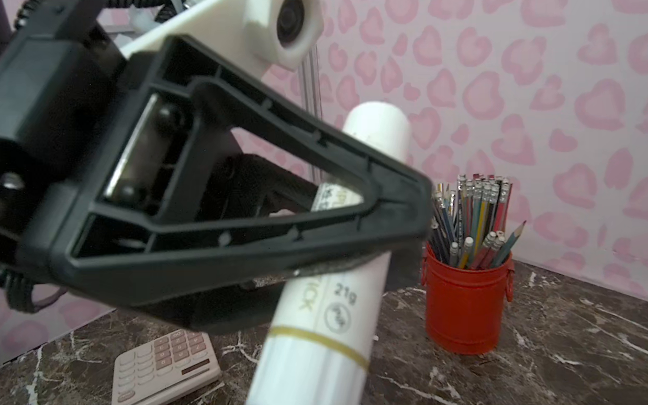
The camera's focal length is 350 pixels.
The range from the camera to the pink calculator located at (163,371) is 42 centimetres.
Point (11,390) and the pink calculator located at (163,371) sit about 21 centimetres from each other.
Relative to the camera, point (626,401) sits at a depth of 36 centimetres.
The depth of point (538,390) is 38 centimetres.
Between point (188,246) and point (621,380), the one closer to the camera is point (188,246).
The depth at point (11,390) is 44 centimetres.
Point (531,364) is at a depth of 41 centimetres.
